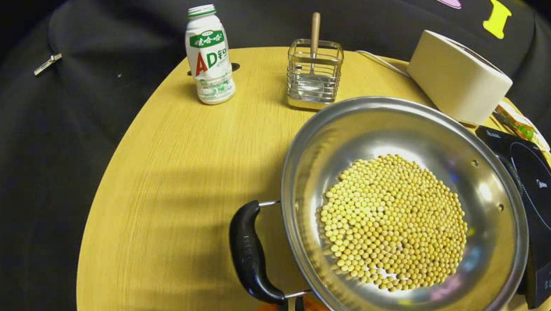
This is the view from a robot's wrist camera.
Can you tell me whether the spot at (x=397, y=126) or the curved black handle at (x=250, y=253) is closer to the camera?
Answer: curved black handle at (x=250, y=253)
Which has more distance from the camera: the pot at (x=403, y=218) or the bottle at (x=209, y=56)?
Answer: bottle
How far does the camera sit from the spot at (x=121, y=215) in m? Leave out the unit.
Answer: 0.211
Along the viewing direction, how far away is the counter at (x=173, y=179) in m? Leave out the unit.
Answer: 0.247
